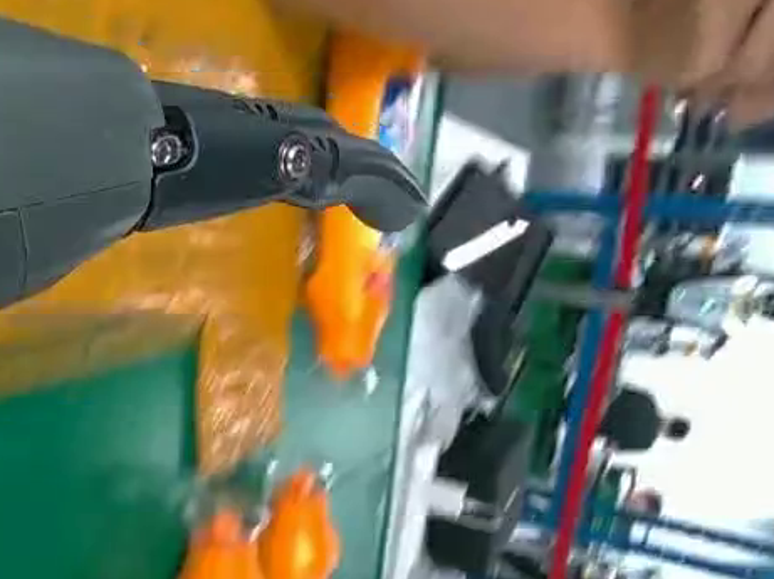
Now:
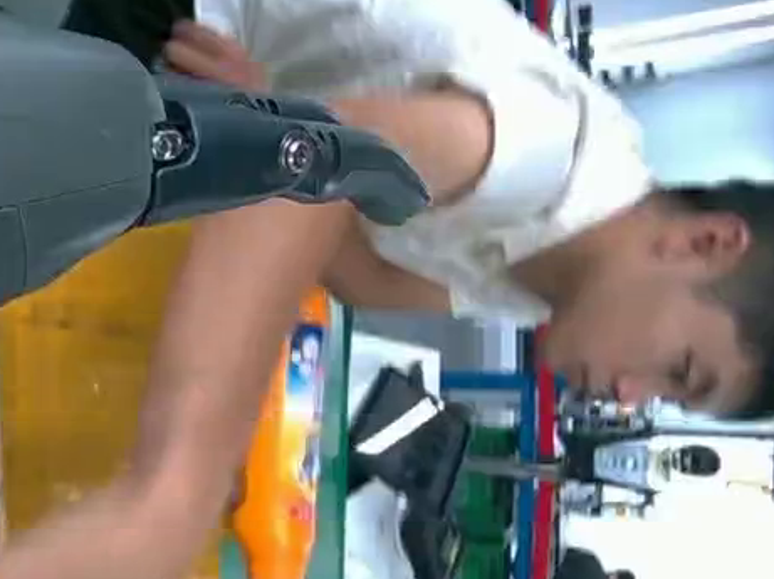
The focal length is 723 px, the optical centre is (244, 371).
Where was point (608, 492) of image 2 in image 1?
[678, 332]
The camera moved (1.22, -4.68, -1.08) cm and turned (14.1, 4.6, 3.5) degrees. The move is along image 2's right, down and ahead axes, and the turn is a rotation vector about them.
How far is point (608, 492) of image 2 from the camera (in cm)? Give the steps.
In image 1: (678, 332)
Lens distortion: small
With the camera's turn undone = (678, 332) rotated by (-14.1, -4.6, -3.5) degrees = (609, 485)
Parallax in y = 485 − 492 = -7 px, too small to triangulate
Depth ≈ 393.9 cm
